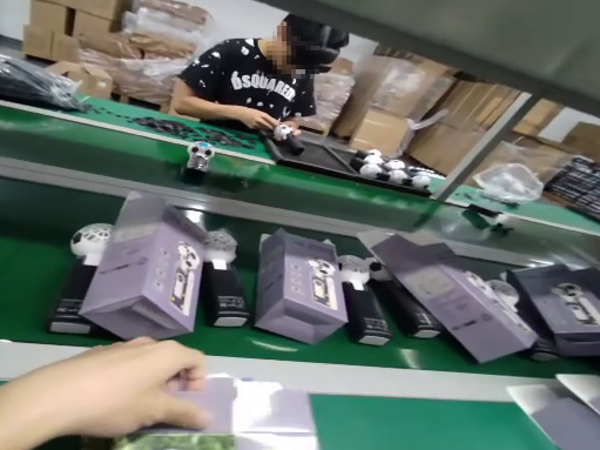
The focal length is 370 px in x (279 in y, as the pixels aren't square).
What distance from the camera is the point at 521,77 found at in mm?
1089

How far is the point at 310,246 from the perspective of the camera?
532 mm

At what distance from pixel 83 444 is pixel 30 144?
3.000ft

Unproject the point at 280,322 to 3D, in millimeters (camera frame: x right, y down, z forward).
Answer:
(-24, 140, 402)

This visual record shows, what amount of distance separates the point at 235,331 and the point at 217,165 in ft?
2.99

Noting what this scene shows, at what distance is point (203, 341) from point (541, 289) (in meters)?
0.59

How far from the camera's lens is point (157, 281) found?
309 millimetres

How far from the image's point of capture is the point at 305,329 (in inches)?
16.33

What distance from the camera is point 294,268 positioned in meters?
0.45

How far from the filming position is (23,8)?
13.580ft

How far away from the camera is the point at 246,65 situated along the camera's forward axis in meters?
1.23

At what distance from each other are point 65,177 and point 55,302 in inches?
13.73

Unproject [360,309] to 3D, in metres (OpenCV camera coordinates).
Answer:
(0.074, 0.144, 0.495)

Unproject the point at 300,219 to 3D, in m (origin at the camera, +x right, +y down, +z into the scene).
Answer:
(-0.004, -0.014, 0.659)

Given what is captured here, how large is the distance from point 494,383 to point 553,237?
1127mm

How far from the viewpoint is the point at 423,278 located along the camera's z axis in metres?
0.55

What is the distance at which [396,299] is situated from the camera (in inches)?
21.22
